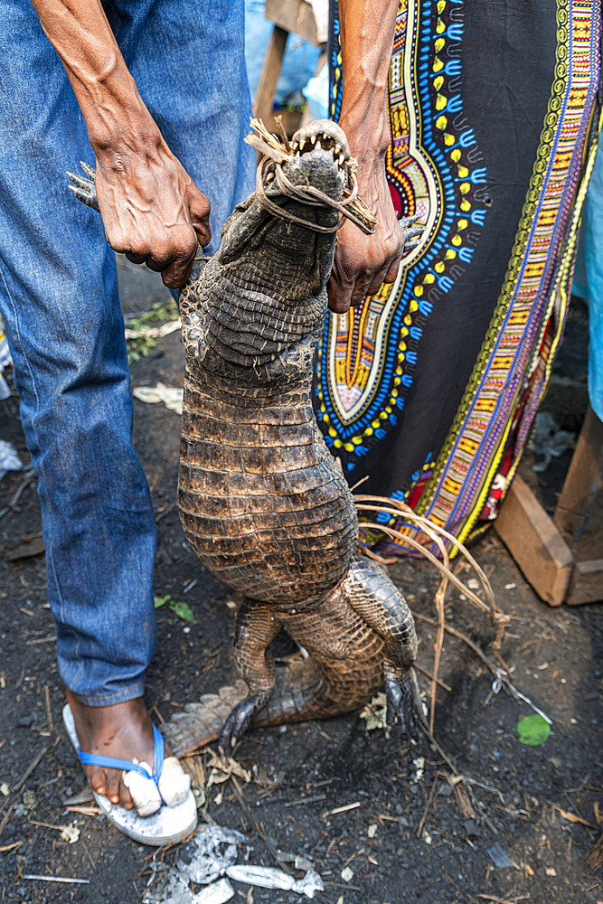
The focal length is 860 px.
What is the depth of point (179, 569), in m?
1.398
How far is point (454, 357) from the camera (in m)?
1.249
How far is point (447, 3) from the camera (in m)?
1.057
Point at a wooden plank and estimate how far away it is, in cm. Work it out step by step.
Location: (534, 543)
Edge pixels: (509, 487), (561, 602)
Size in pixels = sqrt((561 - 509)^2 + (602 - 487)^2) = 126 px
Actual size ≈ 20.8 cm
Depth = focal length * actual size / size in pixels = 860 * 20.8 / 126 = 142.0 cm
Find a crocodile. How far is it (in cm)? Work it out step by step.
Location: (279, 464)
Edge pixels: (261, 165), (297, 717)
Size in pixels = sqrt((297 - 261)^2 + (717 - 165)^2) = 553 px
Actual size ≈ 58.0 cm
Depth = focal length * actual size / size in pixels = 860 * 58.0 / 553 = 90.2 cm
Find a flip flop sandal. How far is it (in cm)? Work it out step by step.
Location: (146, 794)
Edge pixels: (62, 714), (189, 833)
Size in pixels = sqrt((189 - 62)^2 + (833 - 714)^2) = 174 px
Actual size ≈ 20.9 cm
Depth = focal length * actual size / size in pixels = 860 * 20.9 / 174 = 103.3 cm
